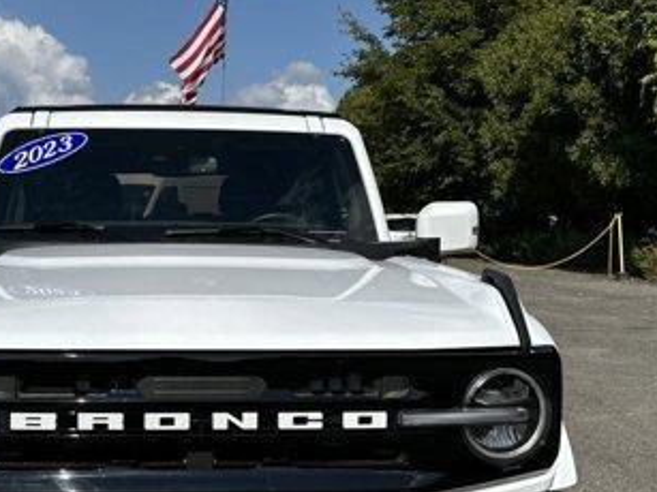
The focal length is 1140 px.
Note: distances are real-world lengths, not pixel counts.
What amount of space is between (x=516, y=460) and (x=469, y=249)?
1.62 meters

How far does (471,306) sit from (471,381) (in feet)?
0.90

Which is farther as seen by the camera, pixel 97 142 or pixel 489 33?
pixel 489 33

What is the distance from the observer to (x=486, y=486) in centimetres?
274

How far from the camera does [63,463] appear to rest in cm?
255

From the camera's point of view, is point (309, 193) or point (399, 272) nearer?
point (399, 272)

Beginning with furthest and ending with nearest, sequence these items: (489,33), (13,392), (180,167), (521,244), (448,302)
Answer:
(489,33)
(521,244)
(180,167)
(448,302)
(13,392)

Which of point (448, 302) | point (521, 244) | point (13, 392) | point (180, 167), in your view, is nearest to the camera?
point (13, 392)

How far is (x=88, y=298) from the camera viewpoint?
2787 millimetres

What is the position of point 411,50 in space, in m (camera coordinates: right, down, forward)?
(2.50, -5.95, 35.35)

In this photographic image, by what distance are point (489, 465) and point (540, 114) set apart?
994 inches

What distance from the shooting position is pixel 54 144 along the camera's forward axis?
4.34m

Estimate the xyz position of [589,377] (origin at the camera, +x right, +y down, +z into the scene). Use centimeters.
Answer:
(206, 105, 926)

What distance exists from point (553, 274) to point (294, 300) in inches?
808

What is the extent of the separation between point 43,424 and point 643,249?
19995 millimetres

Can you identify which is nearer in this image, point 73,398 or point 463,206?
point 73,398

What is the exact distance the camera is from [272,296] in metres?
2.89

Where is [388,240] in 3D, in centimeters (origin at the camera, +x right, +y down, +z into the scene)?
(22, -2, 437)

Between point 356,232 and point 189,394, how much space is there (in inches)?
72.5

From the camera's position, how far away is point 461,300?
3040 mm

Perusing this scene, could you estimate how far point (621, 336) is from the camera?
12.0m

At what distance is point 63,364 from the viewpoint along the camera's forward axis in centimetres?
253

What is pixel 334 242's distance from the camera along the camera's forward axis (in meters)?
4.03
